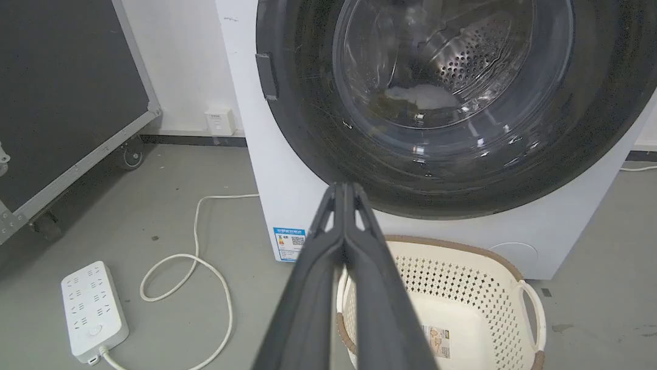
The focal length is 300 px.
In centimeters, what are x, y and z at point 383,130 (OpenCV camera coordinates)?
(9.2, -9.0, 49.3)

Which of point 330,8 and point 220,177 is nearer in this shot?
point 330,8

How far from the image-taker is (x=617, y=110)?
0.343 m

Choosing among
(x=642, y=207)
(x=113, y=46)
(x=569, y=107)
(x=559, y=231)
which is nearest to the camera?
(x=569, y=107)

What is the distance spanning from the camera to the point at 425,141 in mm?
489

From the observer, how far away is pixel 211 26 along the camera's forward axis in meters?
0.973

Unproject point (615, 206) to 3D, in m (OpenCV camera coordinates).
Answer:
(0.854, 0.061, 0.798)

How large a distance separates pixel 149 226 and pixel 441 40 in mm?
872

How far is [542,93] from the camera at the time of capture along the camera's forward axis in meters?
0.404

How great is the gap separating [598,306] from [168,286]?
971mm

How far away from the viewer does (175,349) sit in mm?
586

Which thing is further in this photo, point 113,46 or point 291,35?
point 113,46

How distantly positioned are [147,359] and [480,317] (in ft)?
2.174

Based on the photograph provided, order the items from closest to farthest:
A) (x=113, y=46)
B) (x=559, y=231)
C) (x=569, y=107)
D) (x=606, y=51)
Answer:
1. (x=606, y=51)
2. (x=569, y=107)
3. (x=559, y=231)
4. (x=113, y=46)

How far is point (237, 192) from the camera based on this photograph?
0.971 m

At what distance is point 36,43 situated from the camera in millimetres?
733

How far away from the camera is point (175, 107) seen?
46.10 inches

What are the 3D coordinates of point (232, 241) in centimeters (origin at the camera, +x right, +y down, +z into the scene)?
(-25.1, 15.0, 80.2)

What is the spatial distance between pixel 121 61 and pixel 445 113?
1050 mm

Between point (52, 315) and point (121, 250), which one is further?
point (121, 250)

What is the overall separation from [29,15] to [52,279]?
2.072 ft

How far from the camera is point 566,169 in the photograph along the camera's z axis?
15.74 inches

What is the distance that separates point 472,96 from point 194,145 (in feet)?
3.586
